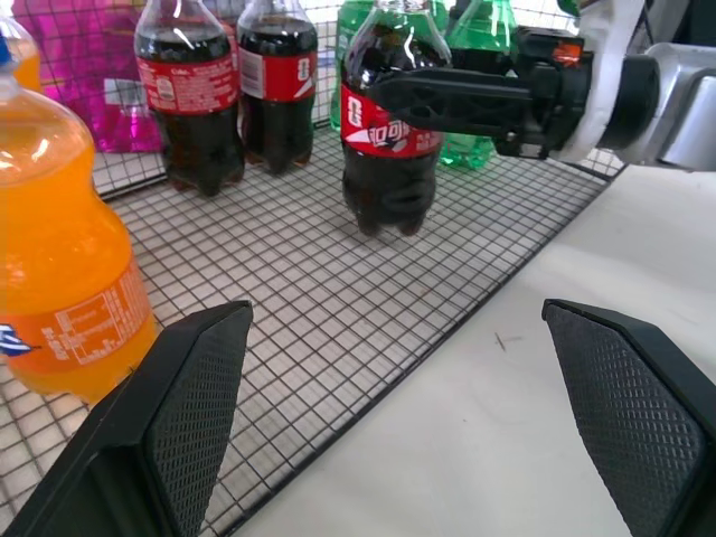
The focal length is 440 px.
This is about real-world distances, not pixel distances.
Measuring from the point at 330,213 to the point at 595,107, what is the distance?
0.192m

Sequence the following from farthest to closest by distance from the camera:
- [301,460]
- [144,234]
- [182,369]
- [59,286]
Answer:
[144,234] > [301,460] > [59,286] > [182,369]

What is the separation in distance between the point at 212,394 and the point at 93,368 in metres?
0.147

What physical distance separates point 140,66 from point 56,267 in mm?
177

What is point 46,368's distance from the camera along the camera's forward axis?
0.599ft

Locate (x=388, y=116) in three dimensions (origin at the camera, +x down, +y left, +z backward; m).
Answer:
(-0.085, -0.017, -0.246)

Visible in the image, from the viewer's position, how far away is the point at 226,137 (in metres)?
0.319

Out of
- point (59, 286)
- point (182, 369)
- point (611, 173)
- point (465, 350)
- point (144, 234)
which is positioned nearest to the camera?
point (182, 369)

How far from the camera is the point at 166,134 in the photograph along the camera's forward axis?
30.4 centimetres

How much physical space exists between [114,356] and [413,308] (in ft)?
0.529

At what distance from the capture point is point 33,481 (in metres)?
0.183

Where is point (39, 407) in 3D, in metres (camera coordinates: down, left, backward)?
(0.065, 0.150, -0.207)

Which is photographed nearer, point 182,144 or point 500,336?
point 500,336

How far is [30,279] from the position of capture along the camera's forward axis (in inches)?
6.23

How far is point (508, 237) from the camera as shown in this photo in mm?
332

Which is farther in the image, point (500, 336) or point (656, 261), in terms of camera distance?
point (656, 261)

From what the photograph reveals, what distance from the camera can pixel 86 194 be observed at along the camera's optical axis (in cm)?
16.7

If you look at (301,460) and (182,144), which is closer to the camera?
(301,460)

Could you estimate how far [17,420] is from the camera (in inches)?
7.93

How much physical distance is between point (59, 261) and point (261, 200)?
0.196m

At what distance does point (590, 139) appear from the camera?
0.701 ft

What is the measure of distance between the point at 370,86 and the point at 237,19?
0.565 feet

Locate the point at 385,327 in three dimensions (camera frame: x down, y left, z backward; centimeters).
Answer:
(3.3, -1.6, -25.8)
